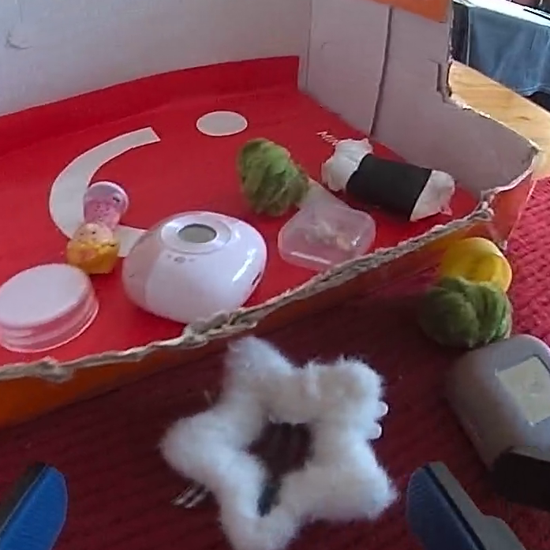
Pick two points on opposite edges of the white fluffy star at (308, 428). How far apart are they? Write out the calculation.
True size ~ 5.9 cm
Edges: (186, 476), (381, 400)
Size in pixels = sqrt((381 - 186)**2 + (476 - 400)**2) = 209 px
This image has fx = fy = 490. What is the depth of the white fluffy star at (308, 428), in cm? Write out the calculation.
Distance = focal length * true size / size in pixels = 490 * 5.9 / 209 = 13.8 cm
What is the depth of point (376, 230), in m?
0.207
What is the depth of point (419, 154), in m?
0.256
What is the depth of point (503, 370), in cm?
14.6
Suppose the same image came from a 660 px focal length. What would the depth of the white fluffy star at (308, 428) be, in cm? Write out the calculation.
Distance = focal length * true size / size in pixels = 660 * 5.9 / 209 = 18.6 cm
